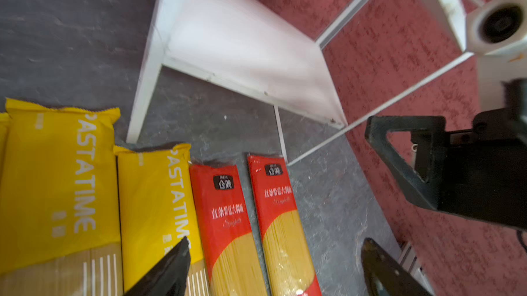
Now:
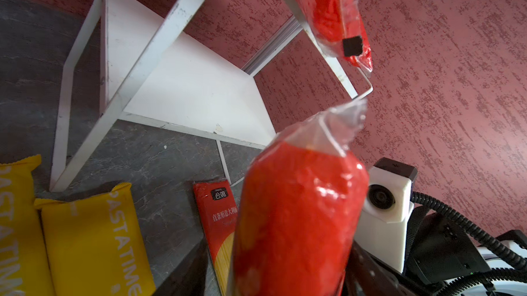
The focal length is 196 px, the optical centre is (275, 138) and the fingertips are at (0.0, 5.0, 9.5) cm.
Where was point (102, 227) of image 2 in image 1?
[162, 179]
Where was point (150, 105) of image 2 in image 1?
[197, 54]
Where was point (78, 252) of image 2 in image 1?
[140, 197]
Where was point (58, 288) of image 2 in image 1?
[123, 225]
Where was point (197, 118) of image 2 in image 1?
[248, 78]
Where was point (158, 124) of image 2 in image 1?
[204, 75]
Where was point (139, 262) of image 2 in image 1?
[190, 218]
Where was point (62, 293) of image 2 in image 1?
[125, 230]
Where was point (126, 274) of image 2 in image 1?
[178, 227]
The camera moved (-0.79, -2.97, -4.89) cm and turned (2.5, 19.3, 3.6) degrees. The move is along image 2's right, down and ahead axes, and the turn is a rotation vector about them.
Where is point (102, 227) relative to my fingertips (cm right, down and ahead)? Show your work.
Same point in image 1: (162, 179)
Lens distortion: small
Without the rotation = (162, 179) rotated by (-2.5, -19.3, -3.6) degrees = (49, 215)
Shift in x = 49 - 102 = -53 px
Pixels from centre = 49 - 275 = -226 px
Depth = (focal length * move right - pixels from centre * move ahead) / shift = (196 * (-0.79) - (-226) * (-4.89)) / (-53) = (-154.84 - 1105.14) / (-53) = -1259.98 / (-53) = 23.8 cm
Right of the camera ≈ -21.1 cm
Down from the camera ≈ 10.2 cm
Offset = (right, down, depth) - fingertips = (-21.1, 10.2, 23.8) - (0.0, 5.0, 9.5) = (-21.1, 5.2, 14.3) cm
Would closing now pinch that exact spot? no
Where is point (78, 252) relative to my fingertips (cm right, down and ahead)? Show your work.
Same point in image 1: (140, 197)
Lens distortion: small
Without the rotation = (140, 197) rotated by (-2.5, -19.3, -3.6) degrees = (9, 247)
Shift in x = 9 - 78 = -69 px
Pixels from centre = 9 - 275 = -266 px
Depth = (focal length * move right - pixels from centre * move ahead) / shift = (196 * (-0.79) - (-266) * (-4.89)) / (-69) = (-154.84 - 1300.74) / (-69) = -1455.58 / (-69) = 21.1 cm
Right of the camera ≈ -21.4 cm
Down from the camera ≈ 11.5 cm
Offset = (right, down, depth) - fingertips = (-21.4, 11.5, 21.1) - (0.0, 5.0, 9.5) = (-21.4, 6.5, 11.6) cm
Would closing now pinch that exact spot? no
